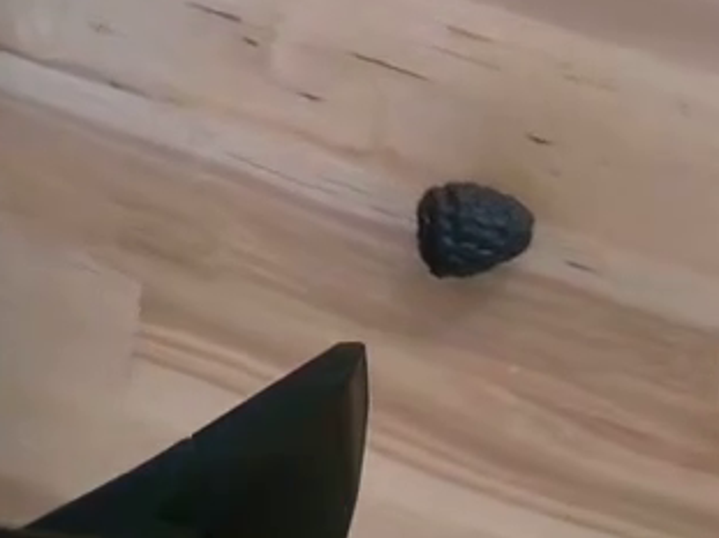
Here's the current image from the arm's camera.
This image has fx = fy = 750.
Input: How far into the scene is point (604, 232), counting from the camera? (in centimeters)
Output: 17.6
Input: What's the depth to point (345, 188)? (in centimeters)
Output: 19.2
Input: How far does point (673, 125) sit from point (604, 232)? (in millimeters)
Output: 30
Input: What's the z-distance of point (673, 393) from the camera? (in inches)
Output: 7.2
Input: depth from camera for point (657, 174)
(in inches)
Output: 6.7
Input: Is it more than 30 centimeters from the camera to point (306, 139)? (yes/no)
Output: No
